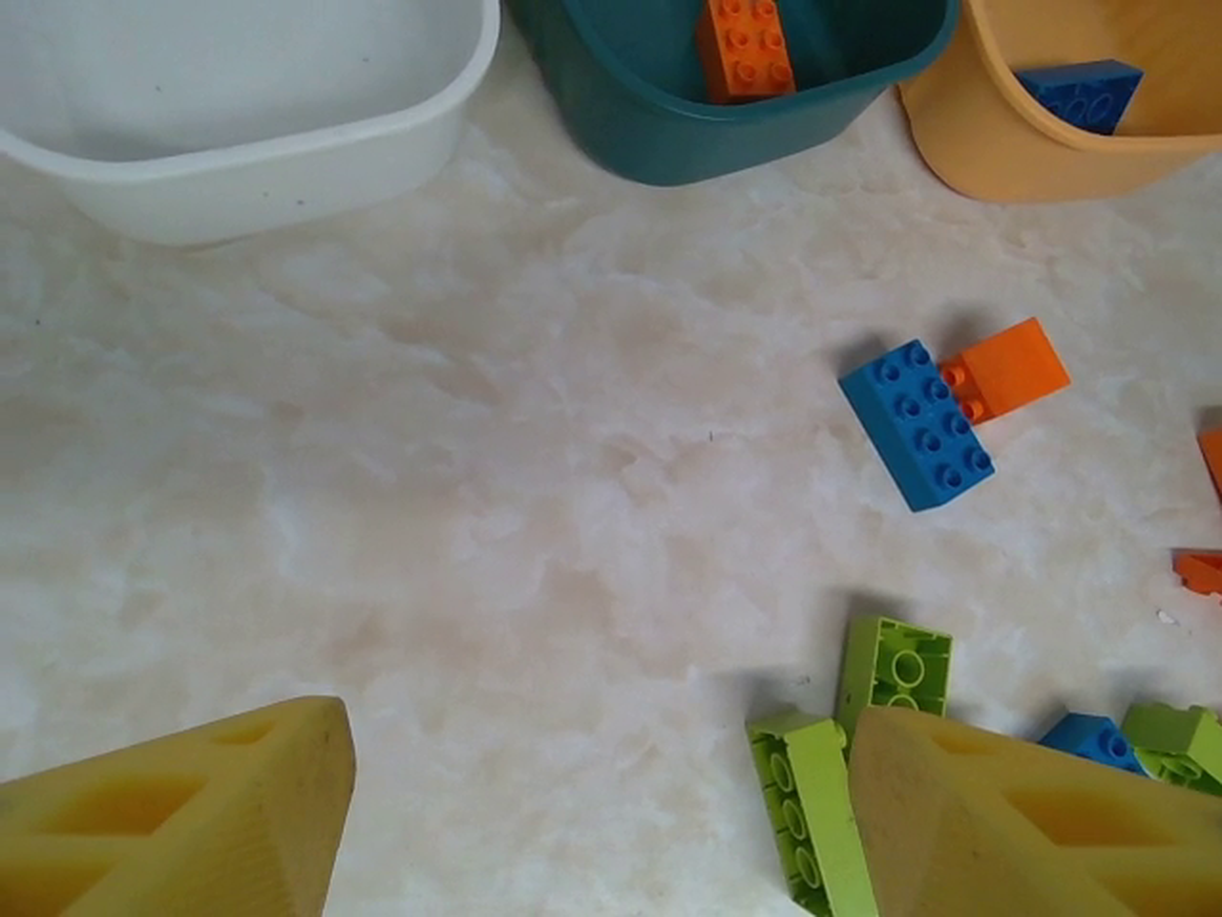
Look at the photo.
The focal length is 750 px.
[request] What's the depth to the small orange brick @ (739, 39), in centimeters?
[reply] The small orange brick @ (739, 39) appears at a camera distance of 31.7 cm.
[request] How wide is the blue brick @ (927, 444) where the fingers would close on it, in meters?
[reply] The true width of the blue brick @ (927, 444) is 0.036 m.
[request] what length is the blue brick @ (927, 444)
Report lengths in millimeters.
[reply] The true length of the blue brick @ (927, 444), not its pixel size, is 61 mm.
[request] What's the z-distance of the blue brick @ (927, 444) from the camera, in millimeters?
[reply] The blue brick @ (927, 444) appears at a camera distance of 297 mm.
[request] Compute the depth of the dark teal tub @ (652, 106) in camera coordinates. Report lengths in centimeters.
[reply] The z-distance from the camera to the dark teal tub @ (652, 106) is 25.1 cm.
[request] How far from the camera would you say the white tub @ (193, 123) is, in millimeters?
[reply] The distance between the lens and the white tub @ (193, 123) is 278 mm.
